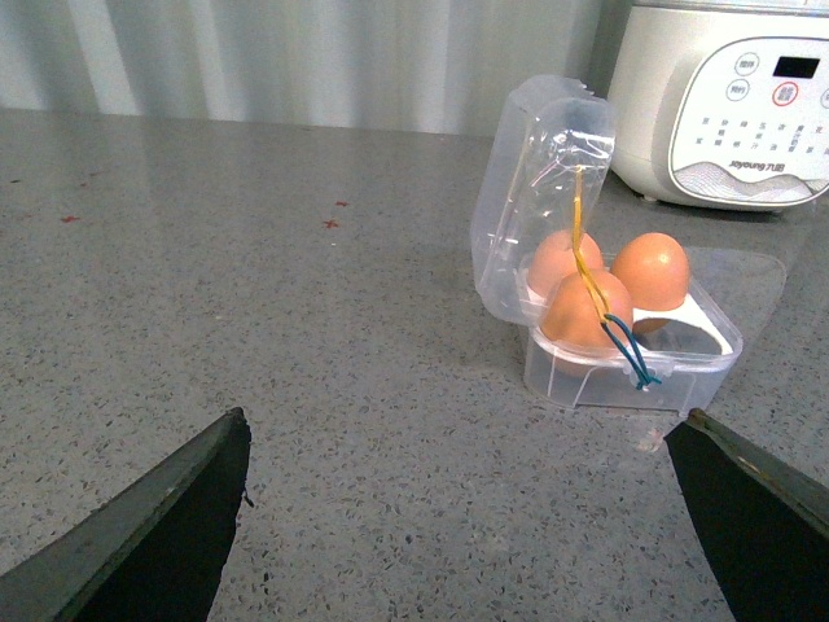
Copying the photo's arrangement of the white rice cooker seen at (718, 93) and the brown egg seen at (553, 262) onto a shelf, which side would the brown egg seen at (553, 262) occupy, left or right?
Left
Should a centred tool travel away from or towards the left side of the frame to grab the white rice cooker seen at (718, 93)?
Away from
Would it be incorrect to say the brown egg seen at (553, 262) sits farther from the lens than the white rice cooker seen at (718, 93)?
Yes
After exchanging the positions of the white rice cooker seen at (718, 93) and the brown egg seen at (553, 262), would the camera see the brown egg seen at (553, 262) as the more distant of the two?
Yes
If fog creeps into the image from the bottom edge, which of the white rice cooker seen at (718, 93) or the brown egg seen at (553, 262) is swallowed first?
The brown egg
